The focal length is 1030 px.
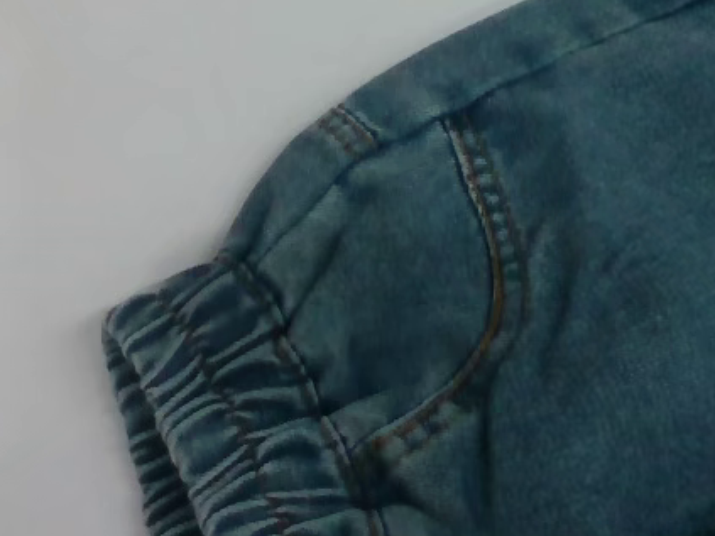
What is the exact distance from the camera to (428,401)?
281mm

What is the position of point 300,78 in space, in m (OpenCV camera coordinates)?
(-0.019, -0.061, 0.332)

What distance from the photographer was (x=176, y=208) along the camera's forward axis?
1.023 ft

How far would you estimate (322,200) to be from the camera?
299 millimetres

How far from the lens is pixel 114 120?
1.061 feet

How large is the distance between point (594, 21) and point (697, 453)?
0.14 meters

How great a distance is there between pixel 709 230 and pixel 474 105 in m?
0.08

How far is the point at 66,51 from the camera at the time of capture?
334 mm

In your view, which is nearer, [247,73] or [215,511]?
[215,511]

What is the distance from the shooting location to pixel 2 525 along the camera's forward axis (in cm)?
27.3

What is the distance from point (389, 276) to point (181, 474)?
8.0 cm

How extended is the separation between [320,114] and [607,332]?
11.0cm

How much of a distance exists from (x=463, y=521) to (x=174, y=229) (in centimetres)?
12.1

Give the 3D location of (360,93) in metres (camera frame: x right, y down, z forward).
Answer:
(0.001, -0.053, 0.316)

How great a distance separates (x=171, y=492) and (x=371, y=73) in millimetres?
147

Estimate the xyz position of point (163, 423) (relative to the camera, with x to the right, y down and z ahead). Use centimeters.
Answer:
(-5.2, 4.2, 27.3)

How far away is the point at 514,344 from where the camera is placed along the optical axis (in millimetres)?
289

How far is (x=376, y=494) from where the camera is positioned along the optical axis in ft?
0.87

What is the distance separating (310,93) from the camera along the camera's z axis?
12.96 inches
